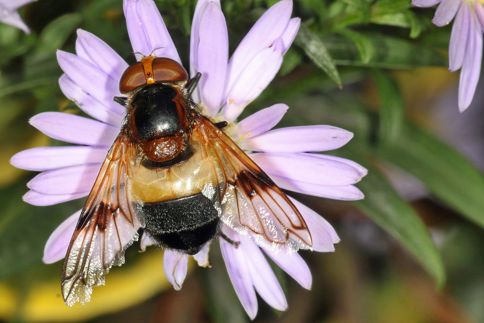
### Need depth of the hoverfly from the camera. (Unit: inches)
~2.1 in.

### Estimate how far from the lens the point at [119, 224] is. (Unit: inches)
~2.1 in.

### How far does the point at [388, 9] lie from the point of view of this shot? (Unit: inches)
~2.4 in.

